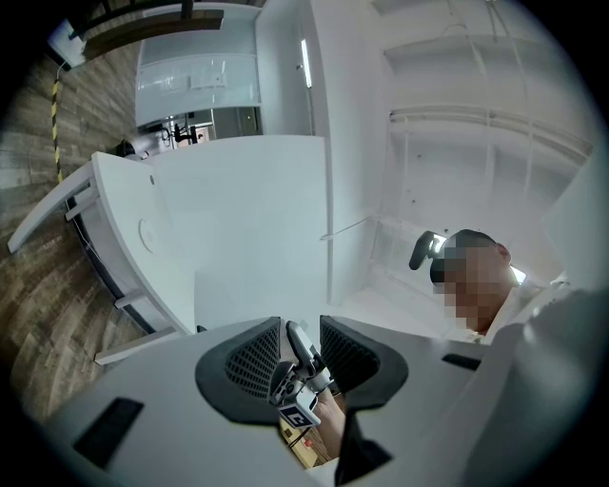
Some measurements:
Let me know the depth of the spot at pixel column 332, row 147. 1.23 metres
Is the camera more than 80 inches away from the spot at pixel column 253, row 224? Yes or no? no
